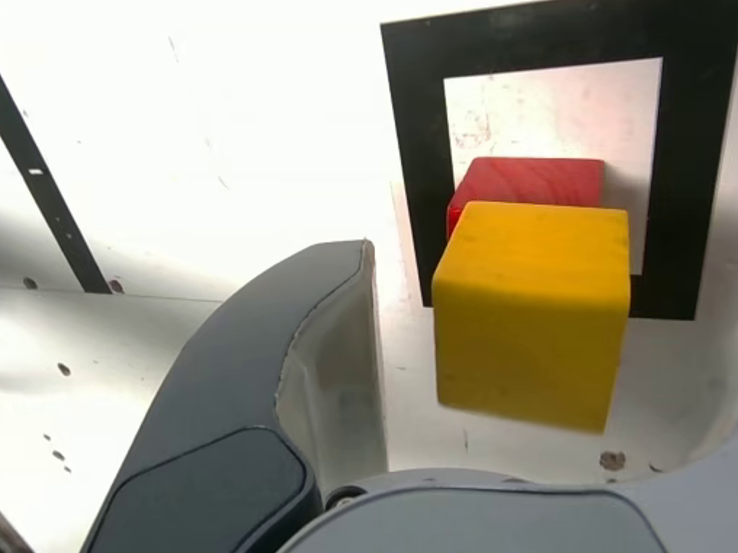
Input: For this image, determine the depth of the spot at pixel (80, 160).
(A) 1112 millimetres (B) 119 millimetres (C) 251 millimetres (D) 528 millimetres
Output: (C)
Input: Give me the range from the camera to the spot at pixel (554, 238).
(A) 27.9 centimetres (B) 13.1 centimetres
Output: (B)
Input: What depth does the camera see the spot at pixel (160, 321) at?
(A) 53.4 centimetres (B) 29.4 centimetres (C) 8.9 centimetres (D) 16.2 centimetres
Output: (B)
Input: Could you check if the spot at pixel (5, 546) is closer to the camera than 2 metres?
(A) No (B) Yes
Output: (A)
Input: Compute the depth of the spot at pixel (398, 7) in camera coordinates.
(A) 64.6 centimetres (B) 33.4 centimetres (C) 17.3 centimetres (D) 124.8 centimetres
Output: (C)
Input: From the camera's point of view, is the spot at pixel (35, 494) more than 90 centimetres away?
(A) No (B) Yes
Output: (A)
